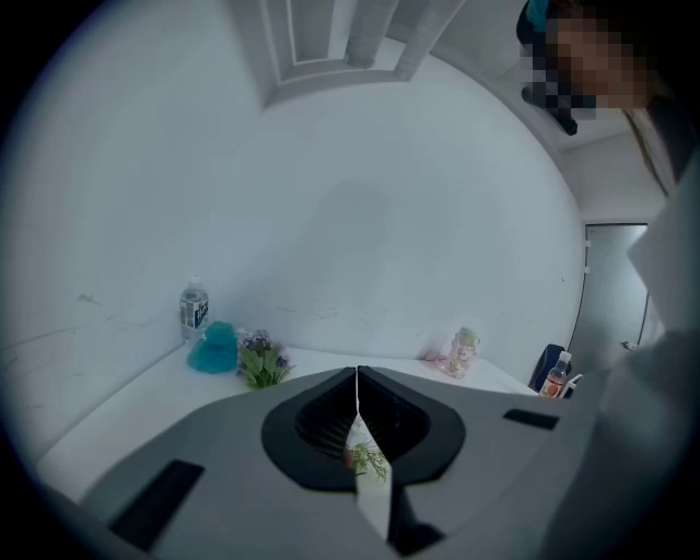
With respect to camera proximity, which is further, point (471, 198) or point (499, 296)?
point (499, 296)

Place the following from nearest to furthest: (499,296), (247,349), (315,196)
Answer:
1. (247,349)
2. (315,196)
3. (499,296)

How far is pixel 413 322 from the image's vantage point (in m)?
0.59

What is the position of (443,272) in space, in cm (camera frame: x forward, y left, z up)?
(58.7, -34.3, 3.8)

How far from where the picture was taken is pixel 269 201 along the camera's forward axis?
458 millimetres

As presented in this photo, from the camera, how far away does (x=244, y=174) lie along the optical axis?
428 millimetres

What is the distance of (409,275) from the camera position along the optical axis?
0.56 metres

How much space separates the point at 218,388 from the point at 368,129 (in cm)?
88.1

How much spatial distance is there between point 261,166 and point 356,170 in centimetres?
31.3

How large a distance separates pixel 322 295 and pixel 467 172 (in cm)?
80.0

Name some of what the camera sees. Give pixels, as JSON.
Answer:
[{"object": "green sprig", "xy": [370, 461]}, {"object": "water bottle", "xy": [194, 313]}]

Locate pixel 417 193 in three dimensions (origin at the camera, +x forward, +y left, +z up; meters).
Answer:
(0.534, -0.229, 0.325)

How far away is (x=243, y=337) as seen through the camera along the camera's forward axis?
0.33m

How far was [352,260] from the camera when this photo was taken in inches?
20.64

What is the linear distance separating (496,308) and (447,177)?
2.153 ft

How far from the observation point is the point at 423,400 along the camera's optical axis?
6.0cm

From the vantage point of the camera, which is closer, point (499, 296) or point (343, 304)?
point (343, 304)

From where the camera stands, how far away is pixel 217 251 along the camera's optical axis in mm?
442
